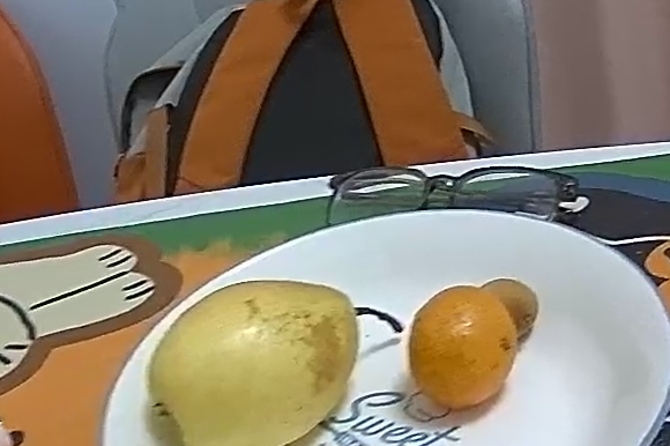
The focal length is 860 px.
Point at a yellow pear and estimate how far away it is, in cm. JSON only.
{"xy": [251, 363], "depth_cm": 29.2}
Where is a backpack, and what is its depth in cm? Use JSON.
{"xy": [309, 82], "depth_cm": 75.9}
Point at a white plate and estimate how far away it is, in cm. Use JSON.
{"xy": [585, 400], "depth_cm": 28.6}
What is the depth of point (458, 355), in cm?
29.2
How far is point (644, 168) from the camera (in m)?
0.436
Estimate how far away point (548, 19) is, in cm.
142.5
